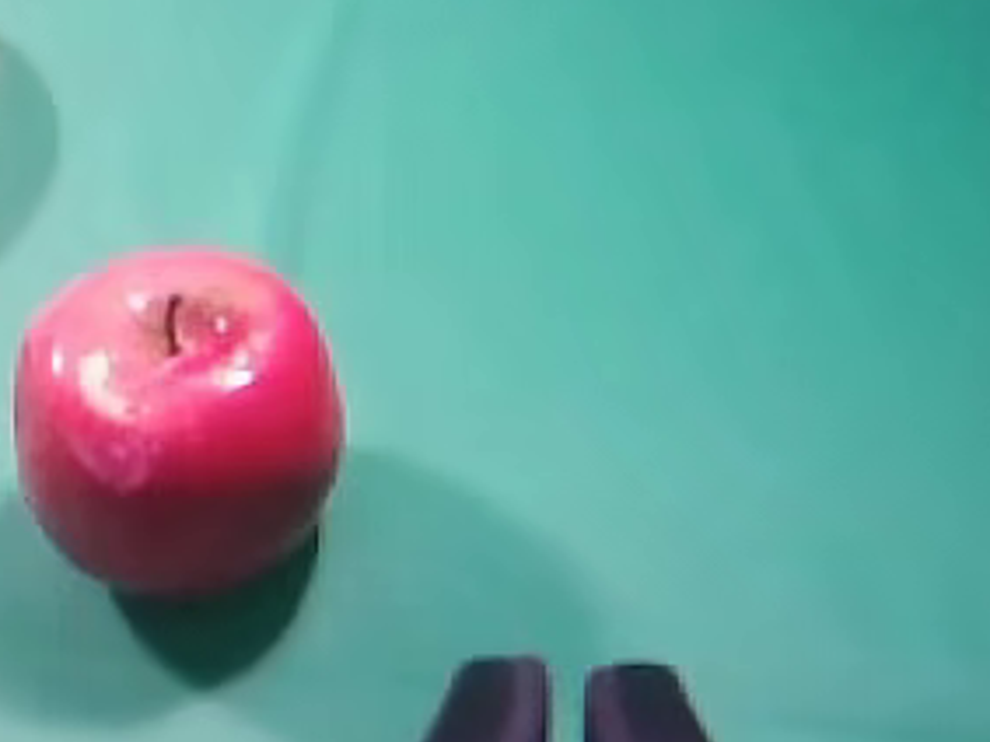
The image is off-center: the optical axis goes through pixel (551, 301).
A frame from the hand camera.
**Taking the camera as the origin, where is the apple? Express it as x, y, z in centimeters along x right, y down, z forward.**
(-8.1, 2.6, 37.5)

